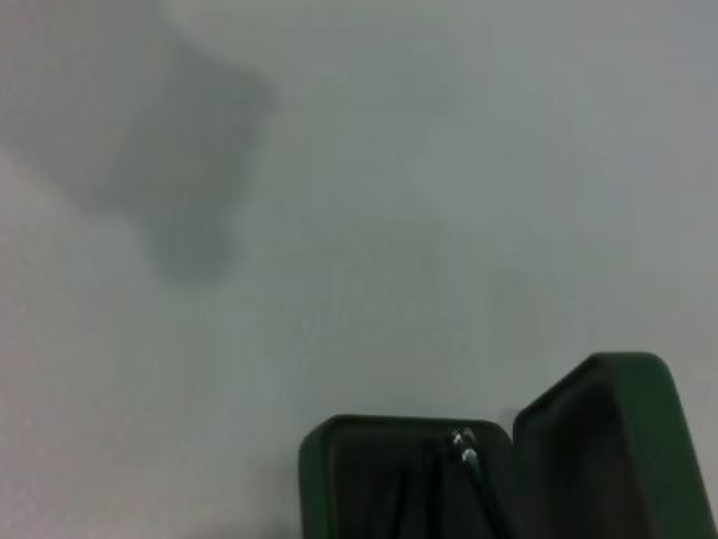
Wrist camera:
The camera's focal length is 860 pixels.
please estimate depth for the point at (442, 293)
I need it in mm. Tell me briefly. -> 312 mm or so.
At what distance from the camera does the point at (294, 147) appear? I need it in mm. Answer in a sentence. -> Its depth is about 310 mm.
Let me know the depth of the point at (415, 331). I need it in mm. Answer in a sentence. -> The point at (415, 331) sits about 299 mm away.
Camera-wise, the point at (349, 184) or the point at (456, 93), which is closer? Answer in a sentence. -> The closer one is the point at (349, 184).
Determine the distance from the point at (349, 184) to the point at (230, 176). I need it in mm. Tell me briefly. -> About 47 mm, straight-line.
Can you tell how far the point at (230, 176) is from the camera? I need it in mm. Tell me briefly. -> Looks like 292 mm.
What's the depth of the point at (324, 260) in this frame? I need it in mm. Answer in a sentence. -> It's 295 mm away.
